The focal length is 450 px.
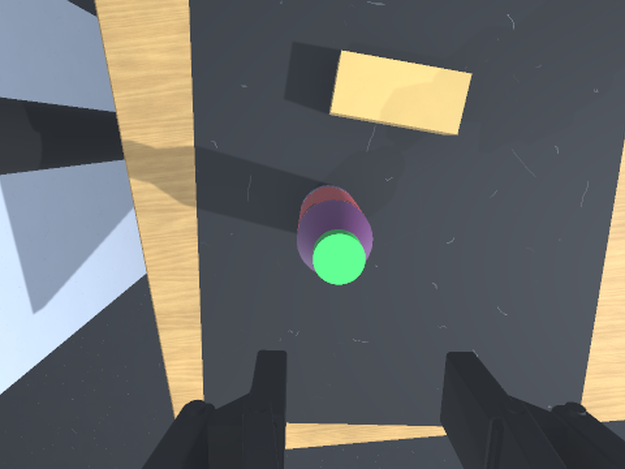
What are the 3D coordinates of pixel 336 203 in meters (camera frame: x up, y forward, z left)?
(0.020, 0.296, -0.016)

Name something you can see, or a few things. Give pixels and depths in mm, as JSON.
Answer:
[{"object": "bottle", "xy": [337, 244], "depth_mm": 253}, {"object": "block", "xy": [399, 93], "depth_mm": 351}]

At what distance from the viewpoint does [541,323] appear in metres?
0.433

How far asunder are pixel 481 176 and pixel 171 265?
29.7cm

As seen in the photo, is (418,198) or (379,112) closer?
(379,112)

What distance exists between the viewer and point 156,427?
1.382 meters

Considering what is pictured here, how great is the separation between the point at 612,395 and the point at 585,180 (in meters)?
0.221

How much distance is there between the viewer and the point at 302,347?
1.437ft

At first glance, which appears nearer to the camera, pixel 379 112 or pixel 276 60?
pixel 379 112

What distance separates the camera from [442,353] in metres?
0.440

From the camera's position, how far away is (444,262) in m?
0.420

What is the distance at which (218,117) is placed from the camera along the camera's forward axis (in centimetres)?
39.1

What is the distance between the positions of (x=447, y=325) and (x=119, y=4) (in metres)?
0.409

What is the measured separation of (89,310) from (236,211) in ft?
2.236

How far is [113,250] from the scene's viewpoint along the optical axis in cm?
107.0

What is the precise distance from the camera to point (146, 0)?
1.216 ft

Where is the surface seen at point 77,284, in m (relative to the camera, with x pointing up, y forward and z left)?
(-0.101, 0.896, 0.476)

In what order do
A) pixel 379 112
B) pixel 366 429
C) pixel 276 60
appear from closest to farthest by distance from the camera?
pixel 379 112
pixel 276 60
pixel 366 429
